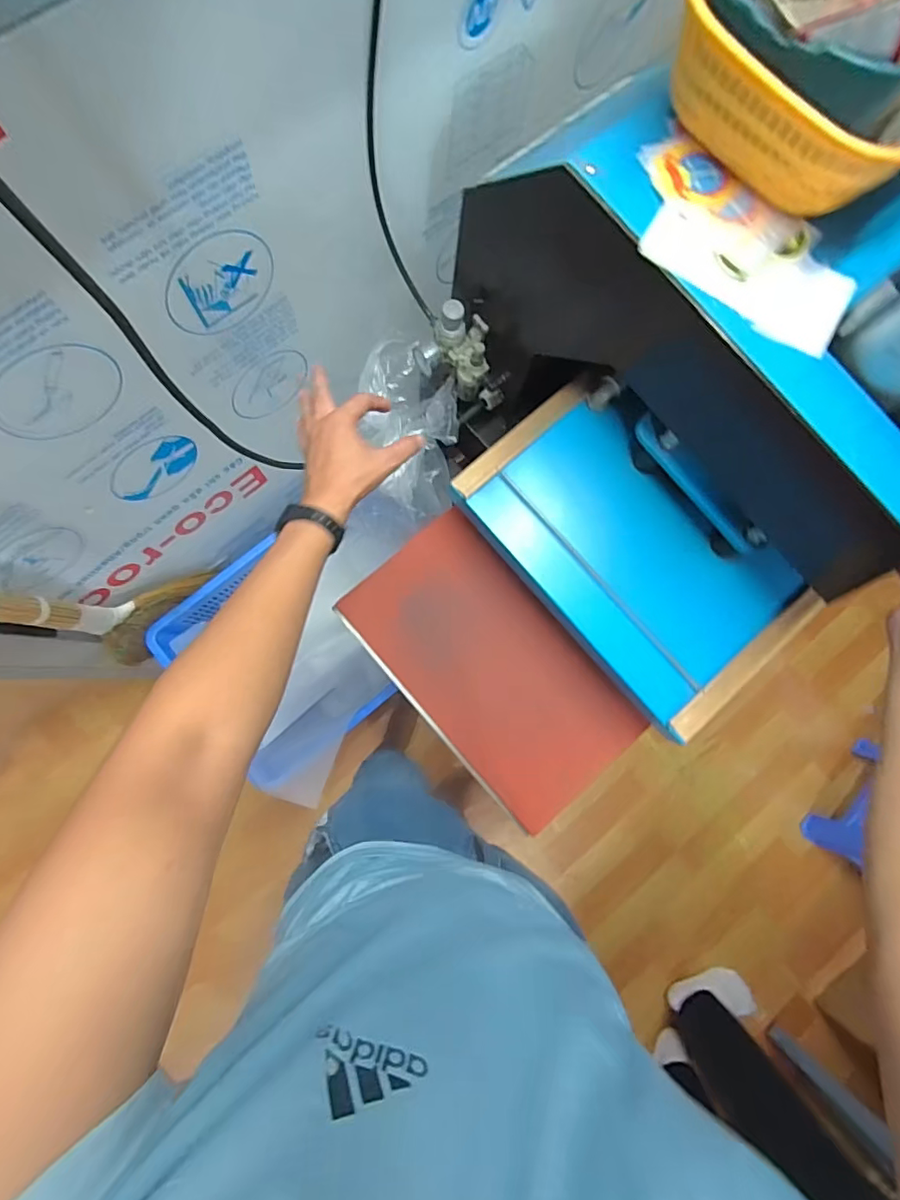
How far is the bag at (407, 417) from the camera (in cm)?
78.8
